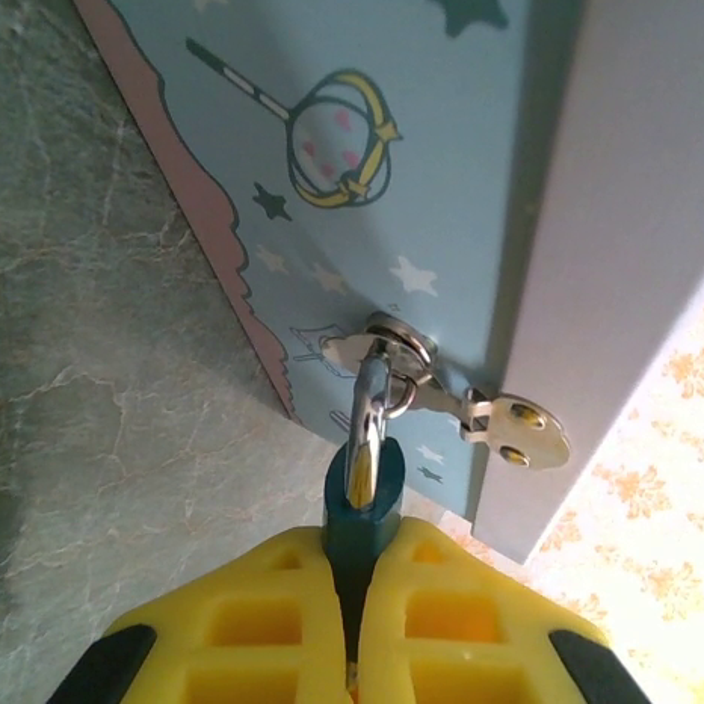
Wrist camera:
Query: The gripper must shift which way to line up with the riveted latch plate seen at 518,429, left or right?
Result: I'm going with right.
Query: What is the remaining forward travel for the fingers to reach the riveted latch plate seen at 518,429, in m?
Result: Close to 0.005 metres.
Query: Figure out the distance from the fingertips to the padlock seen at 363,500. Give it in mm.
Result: Close to 19 millimetres.
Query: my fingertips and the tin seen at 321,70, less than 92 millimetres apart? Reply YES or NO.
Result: YES
